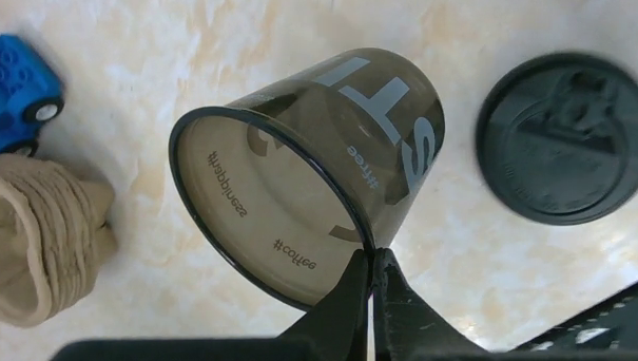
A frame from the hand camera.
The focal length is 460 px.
The range from the camera to the spot at 17,238 is 36.1 cm.
Along the optical axis, the spot at 135,208 is offset behind the spot at 482,243 by 10.5 cm.
Measured point to point, the spot at 135,208 and the spot at 248,143 are 21.7 cm apart.
